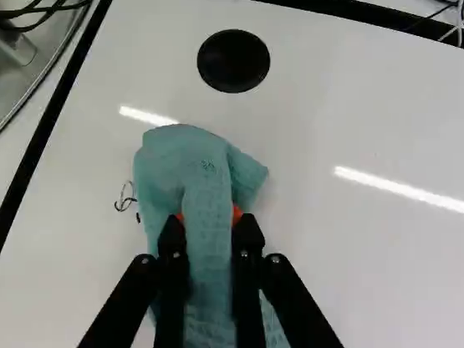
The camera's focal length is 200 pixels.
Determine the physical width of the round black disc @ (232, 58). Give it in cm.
Approximately 8.9 cm.

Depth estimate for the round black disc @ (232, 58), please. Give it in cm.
Looks like 24.7 cm.

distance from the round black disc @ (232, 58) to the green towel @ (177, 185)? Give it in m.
About 0.191 m apart.

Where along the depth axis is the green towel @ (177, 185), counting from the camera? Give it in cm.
Roughly 14.4 cm from the viewpoint.

